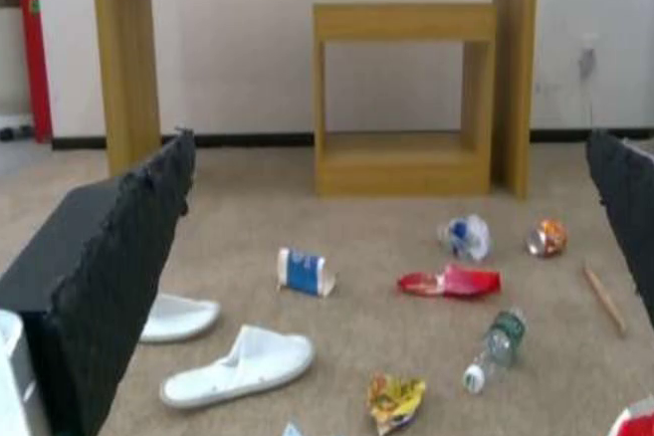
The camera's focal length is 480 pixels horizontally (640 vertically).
Would the yellow snack wrapper at column 394, row 399 make it through a 30 mm-wide passage?
A: Yes B: No
B: No
